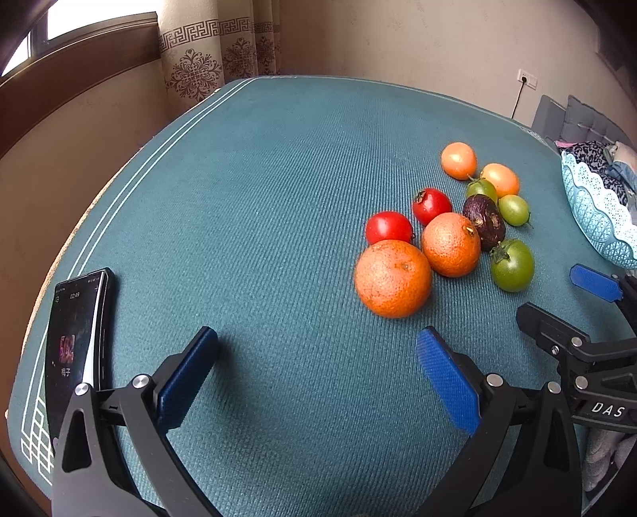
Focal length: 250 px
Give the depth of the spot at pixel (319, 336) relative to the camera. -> 119 mm
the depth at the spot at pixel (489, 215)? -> 141 mm
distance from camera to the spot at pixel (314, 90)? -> 338 mm
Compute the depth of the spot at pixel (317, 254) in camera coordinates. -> 147 mm
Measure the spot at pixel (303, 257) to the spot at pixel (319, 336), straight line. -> 49 mm
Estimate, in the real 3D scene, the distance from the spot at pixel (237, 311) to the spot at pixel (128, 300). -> 80 mm
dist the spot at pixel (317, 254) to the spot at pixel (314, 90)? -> 340 mm
